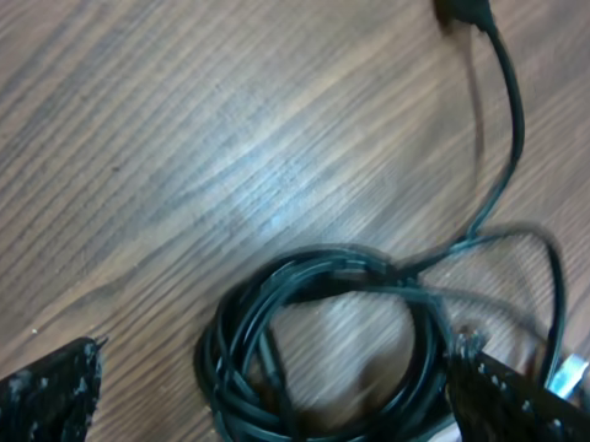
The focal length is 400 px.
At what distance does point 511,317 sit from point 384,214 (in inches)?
3.13

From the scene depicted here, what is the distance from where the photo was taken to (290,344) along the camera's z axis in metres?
0.19

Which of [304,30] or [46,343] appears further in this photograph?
[304,30]

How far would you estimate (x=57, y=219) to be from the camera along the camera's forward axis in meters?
0.19

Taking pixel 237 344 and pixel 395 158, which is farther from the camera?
pixel 395 158

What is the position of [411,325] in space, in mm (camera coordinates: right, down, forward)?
(55, 50, 192)

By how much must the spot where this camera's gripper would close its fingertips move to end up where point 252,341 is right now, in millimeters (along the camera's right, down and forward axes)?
(-15, 20, 83)

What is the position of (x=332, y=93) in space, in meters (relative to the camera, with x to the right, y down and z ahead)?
(0.019, -0.064, 0.202)

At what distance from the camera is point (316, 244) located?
193 millimetres

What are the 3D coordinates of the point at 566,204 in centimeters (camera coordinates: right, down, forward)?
(13.6, -0.8, 20.4)

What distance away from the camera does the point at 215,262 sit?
0.622ft

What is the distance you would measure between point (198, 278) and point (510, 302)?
151 millimetres

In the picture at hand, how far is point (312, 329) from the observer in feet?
0.62

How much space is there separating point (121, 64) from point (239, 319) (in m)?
0.14

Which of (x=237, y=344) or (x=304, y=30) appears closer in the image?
(x=237, y=344)

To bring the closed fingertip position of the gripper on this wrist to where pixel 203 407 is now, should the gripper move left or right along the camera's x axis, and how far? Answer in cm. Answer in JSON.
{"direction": "left", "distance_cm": 3.8}

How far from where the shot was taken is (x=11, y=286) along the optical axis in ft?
0.60

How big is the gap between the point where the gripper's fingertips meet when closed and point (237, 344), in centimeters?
8.6

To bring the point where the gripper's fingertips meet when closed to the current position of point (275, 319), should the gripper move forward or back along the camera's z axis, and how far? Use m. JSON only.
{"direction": "forward", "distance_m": 0.093}

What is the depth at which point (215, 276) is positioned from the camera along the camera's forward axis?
18.9 cm

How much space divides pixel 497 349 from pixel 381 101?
134 mm

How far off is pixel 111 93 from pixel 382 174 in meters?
0.14

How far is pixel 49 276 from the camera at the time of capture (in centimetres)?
18.4

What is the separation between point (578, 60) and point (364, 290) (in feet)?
0.54

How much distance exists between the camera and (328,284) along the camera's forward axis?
188 mm
